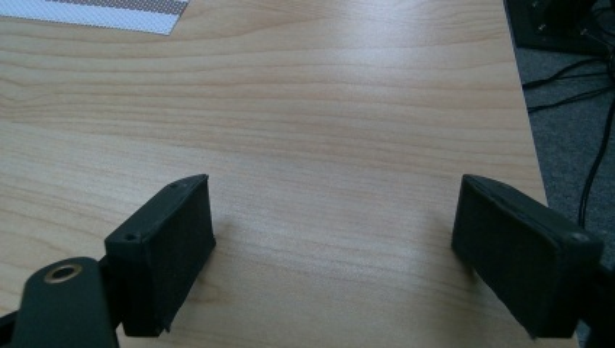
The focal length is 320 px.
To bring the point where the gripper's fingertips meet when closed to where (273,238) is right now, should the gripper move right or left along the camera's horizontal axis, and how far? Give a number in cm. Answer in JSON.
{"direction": "left", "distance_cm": 2.0}

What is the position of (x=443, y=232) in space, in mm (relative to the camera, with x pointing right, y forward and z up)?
(45, 104, -20)

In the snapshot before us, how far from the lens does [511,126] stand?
124mm

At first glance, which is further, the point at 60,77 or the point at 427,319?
the point at 60,77

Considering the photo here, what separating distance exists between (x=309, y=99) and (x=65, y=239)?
0.10 metres

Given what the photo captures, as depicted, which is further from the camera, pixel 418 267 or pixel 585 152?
pixel 585 152

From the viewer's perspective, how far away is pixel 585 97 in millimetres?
1016

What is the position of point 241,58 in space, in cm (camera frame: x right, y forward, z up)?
(-3.0, 14.3, 5.2)

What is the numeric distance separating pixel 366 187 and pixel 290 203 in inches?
1.07

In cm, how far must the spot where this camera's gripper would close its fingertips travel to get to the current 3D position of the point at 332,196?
0.2

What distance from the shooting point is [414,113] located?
12.8 centimetres

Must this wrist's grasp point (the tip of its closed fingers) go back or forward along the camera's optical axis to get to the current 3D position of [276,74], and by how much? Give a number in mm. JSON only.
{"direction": "forward", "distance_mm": 26}

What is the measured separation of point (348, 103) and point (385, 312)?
0.08 m

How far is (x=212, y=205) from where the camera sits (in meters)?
0.11

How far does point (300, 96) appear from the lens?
132 millimetres

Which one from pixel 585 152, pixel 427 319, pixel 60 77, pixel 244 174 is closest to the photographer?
pixel 427 319

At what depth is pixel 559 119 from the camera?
38.48 inches

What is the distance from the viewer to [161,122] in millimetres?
126

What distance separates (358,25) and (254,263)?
12.2 centimetres

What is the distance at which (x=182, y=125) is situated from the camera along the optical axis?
0.12 metres

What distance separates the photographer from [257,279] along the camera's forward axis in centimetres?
9.7

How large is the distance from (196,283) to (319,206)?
0.05m

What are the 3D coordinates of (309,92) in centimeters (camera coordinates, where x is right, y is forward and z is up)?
(0.1, 13.3, 3.4)

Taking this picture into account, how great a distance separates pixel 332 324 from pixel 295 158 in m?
0.06

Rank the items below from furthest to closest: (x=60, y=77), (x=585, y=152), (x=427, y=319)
(x=585, y=152) → (x=60, y=77) → (x=427, y=319)

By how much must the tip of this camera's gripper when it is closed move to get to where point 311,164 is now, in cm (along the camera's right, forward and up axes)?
(-0.7, 0.4, 1.0)

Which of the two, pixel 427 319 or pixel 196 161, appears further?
pixel 196 161
